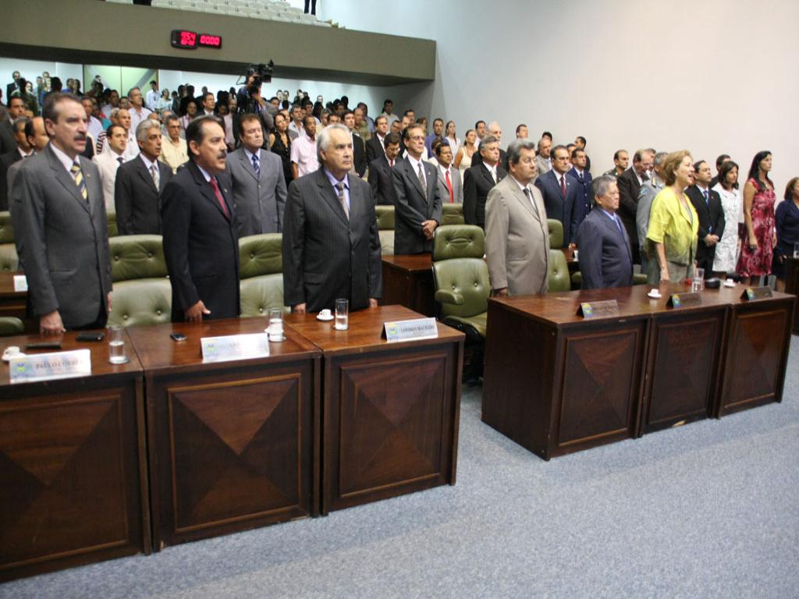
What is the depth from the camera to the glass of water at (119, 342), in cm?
216.4
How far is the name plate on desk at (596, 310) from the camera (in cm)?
318.6
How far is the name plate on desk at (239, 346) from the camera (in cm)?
228.3
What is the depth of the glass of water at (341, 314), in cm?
266.6
